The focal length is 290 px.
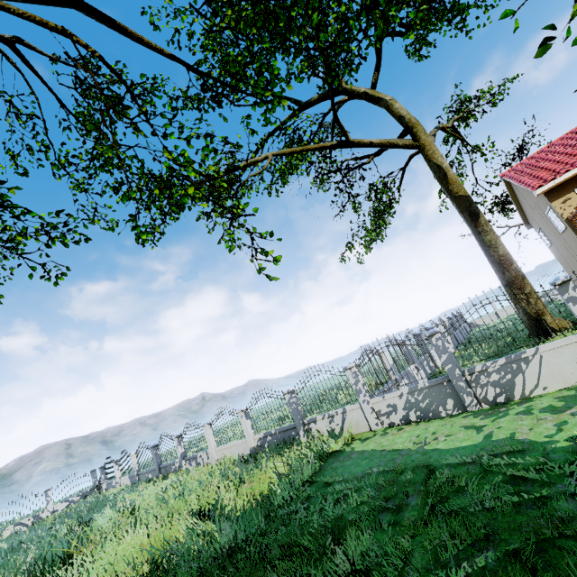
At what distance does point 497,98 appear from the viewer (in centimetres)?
2378

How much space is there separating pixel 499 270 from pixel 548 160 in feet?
25.7

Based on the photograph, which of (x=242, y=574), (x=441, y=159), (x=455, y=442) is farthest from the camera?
(x=441, y=159)

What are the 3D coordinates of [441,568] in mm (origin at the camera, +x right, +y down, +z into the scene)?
(1738, 3184, 3281)

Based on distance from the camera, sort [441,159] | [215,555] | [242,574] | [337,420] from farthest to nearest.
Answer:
[441,159] > [337,420] > [215,555] > [242,574]

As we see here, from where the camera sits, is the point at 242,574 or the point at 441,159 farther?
the point at 441,159

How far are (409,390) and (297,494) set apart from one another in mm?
4615

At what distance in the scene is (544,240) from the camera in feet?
71.5

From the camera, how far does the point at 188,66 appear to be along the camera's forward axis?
762 cm

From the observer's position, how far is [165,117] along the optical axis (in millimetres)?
8625

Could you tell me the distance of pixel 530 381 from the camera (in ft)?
24.5

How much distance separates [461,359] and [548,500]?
1574cm

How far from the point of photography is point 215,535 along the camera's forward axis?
6191 mm

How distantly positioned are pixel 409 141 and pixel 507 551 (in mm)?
18223

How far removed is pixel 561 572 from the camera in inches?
102

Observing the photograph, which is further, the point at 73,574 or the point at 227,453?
the point at 227,453

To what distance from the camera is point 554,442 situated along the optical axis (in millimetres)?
4785

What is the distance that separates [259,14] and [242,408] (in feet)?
50.5

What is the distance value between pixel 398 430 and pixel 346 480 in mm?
2845

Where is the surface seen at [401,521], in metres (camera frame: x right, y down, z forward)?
(1.73, 3.56, 4.41)

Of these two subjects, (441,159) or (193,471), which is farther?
(441,159)

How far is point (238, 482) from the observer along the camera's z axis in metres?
9.87

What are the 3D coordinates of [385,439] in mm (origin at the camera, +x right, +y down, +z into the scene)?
(2840, 4425, 8453)
